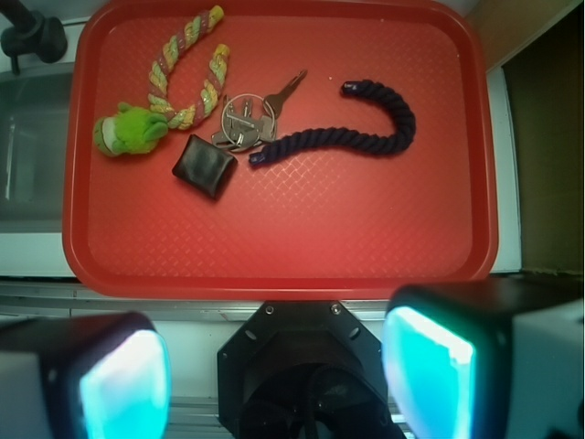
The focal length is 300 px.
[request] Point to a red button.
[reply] red button not found
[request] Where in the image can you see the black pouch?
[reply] 205,165
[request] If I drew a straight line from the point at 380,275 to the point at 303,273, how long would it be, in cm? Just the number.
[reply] 7.3
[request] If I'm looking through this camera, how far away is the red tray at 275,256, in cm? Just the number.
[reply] 28.4
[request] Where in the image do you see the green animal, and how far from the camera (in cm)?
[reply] 127,129, 26.3 cm
